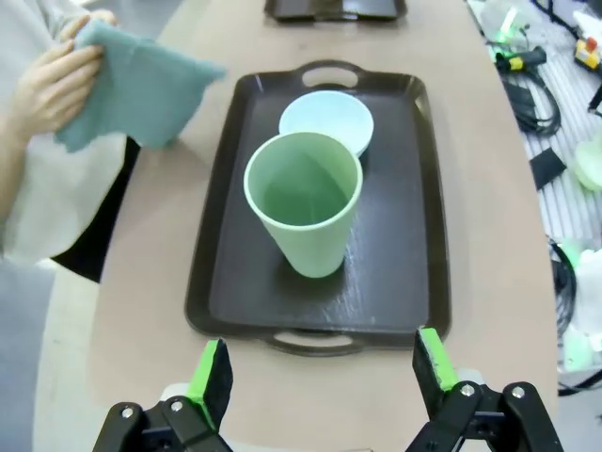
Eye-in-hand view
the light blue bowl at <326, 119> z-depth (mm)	410
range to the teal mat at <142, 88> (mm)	352
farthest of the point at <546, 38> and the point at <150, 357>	point at <546, 38>
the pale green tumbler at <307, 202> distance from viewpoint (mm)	340
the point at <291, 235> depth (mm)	245
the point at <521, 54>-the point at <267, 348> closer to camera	point at <267, 348>
